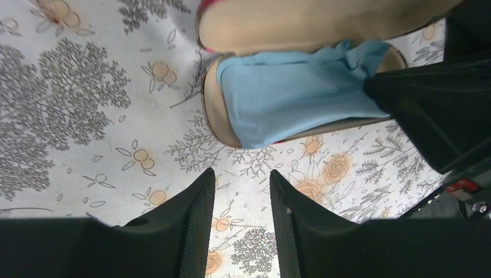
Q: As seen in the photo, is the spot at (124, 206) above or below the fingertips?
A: below
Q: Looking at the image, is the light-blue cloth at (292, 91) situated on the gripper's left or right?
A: right
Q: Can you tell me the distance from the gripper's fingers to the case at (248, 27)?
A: 8.8 centimetres
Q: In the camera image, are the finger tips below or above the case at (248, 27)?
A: below
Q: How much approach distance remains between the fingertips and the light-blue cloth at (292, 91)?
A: 5.7 centimetres
